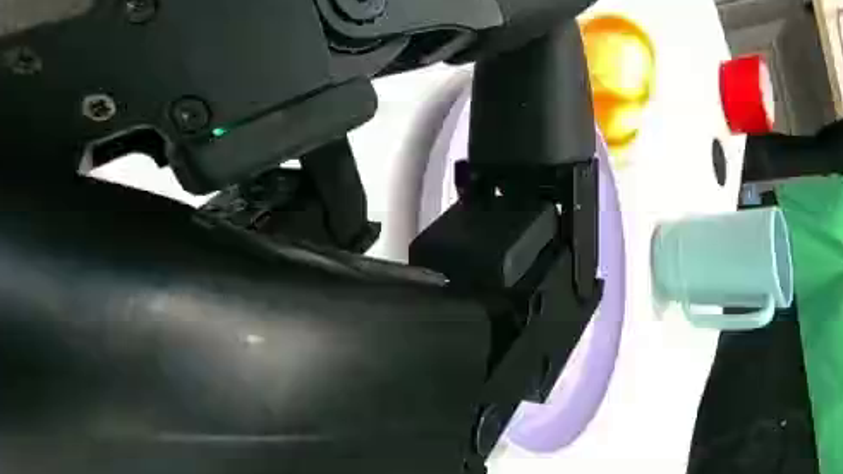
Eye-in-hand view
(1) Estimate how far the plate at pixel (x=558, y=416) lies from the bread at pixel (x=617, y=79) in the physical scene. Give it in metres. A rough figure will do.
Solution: 0.21
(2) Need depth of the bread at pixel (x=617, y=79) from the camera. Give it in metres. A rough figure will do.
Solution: 0.43
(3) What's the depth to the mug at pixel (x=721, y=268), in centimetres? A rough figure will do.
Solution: 51
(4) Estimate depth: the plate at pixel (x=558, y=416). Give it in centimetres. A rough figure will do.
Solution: 34
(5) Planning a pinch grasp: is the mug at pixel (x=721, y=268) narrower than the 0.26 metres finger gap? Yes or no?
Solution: Yes.
